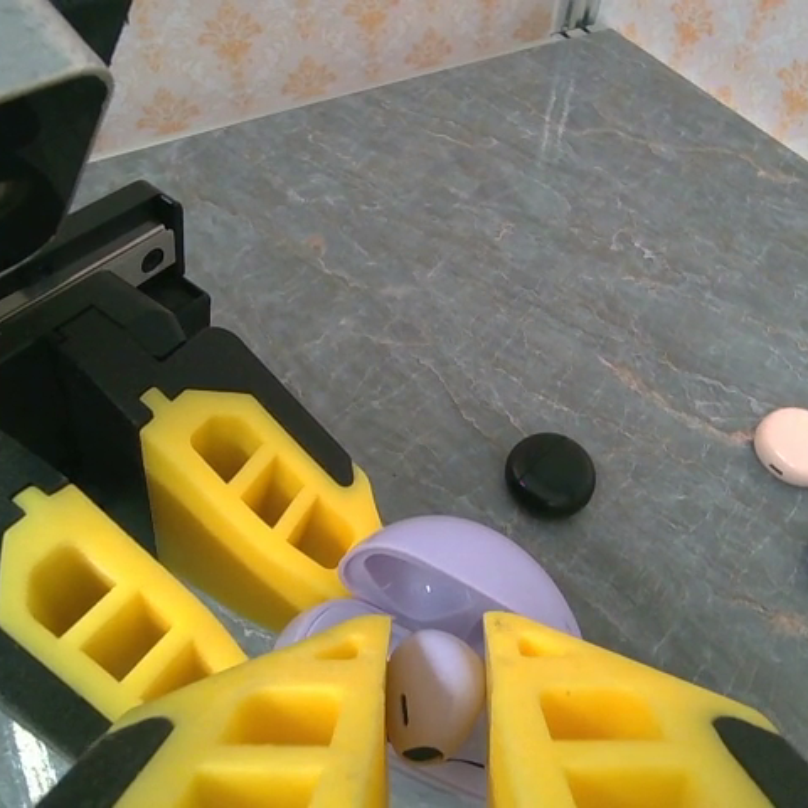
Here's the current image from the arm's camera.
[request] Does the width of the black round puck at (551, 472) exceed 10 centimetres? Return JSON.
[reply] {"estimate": false}
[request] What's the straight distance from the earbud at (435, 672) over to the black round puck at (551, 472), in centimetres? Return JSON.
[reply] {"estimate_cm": 27.7}
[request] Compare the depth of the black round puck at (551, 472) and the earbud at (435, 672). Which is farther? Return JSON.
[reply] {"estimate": "black round puck"}
